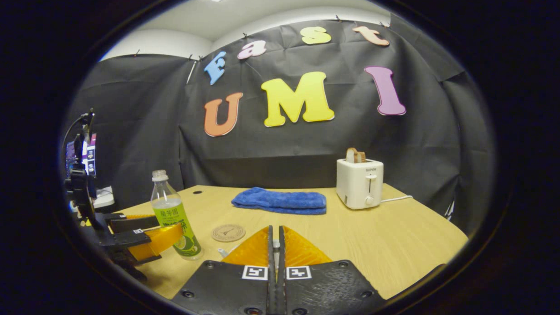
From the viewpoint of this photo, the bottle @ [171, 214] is 17.5cm away.
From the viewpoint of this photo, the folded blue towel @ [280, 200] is 48.0cm away.
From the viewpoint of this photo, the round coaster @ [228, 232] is 32.1cm away.
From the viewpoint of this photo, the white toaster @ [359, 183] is 39.2cm away.
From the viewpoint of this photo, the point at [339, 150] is 63.3cm away.
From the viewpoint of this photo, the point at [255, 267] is 6.3cm away.
